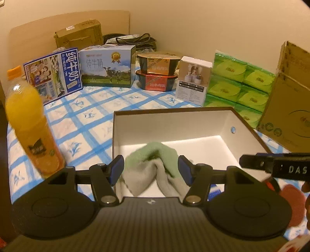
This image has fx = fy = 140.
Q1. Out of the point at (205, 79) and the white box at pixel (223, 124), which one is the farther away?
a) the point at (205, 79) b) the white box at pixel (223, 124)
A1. a

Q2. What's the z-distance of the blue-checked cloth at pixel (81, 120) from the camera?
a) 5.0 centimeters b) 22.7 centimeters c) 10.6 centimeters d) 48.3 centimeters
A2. d

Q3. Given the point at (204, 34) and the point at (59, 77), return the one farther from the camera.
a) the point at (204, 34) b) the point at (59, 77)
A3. a

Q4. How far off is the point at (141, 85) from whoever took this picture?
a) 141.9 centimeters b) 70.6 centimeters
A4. b

